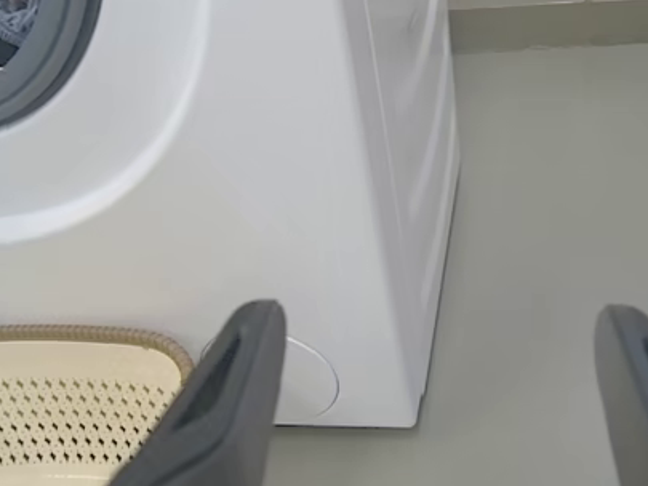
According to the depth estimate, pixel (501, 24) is 1163 mm from the camera.
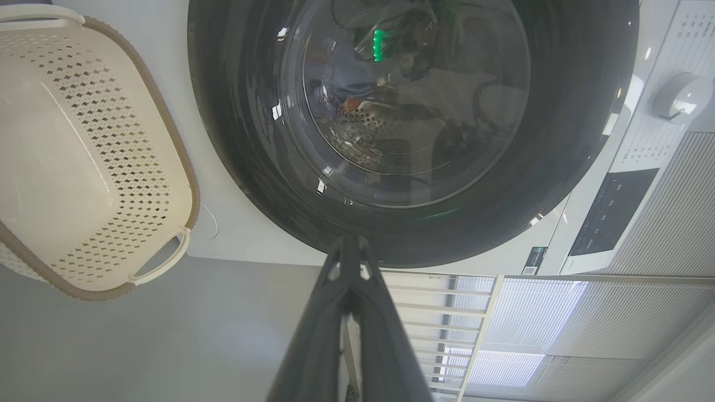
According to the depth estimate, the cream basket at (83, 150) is 392 mm from the camera.
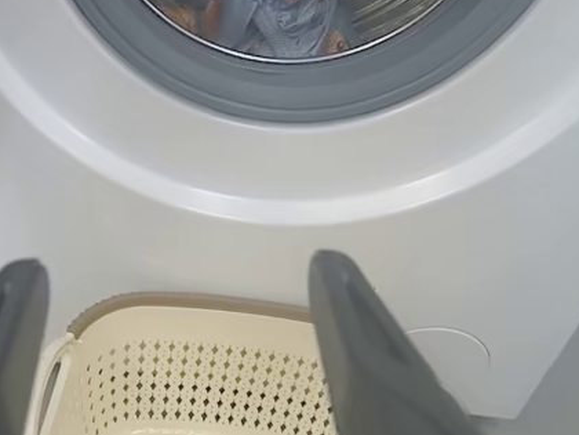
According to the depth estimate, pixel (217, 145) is 489 mm from the camera.
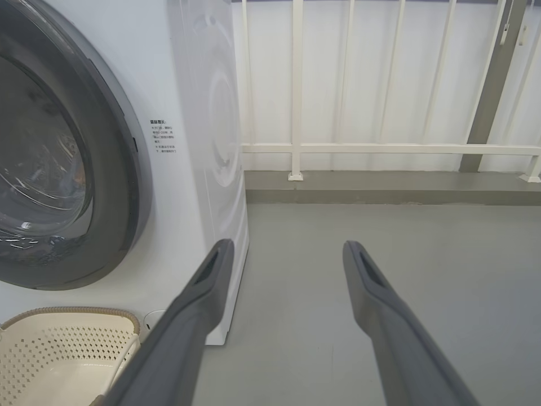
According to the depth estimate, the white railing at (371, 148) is 1239 mm from the camera.
